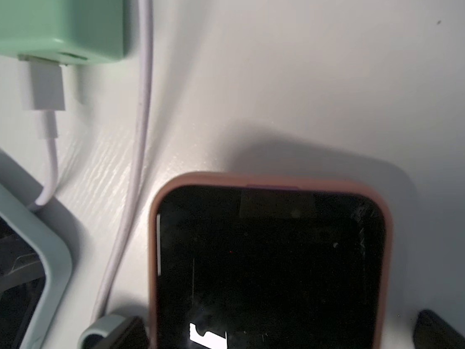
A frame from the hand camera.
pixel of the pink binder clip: no pink binder clip in this image
